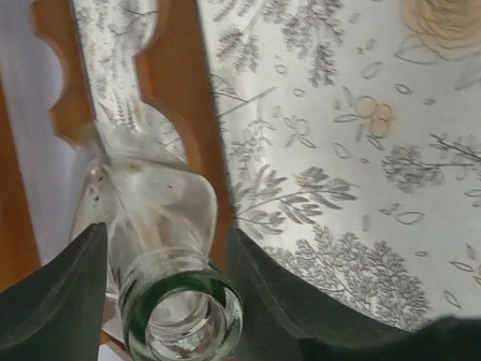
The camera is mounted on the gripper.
How far from the tips of my gripper is the bottle at (165, 293)?
~39 millimeters
